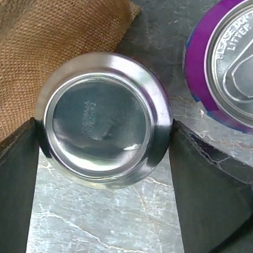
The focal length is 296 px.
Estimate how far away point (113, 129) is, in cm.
13.0
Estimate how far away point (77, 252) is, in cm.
26.6
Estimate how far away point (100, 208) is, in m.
0.256
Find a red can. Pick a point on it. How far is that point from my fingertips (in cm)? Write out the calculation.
Where the fingertips would meet: at (105, 131), depth ≈ 14.9 cm
Red can: at (103, 119), depth ≈ 13.0 cm
Ahead = object depth - fingertip depth = 13.0 - 14.9 = -1.9 cm
Right of the fingertips ≈ 0.0 cm
Down from the fingertips ≈ -0.7 cm
Straight-line distance = √(ahead² + right² + down²) = √((-1.9)² + 0.0² + (-0.7)²) = 2.0 cm
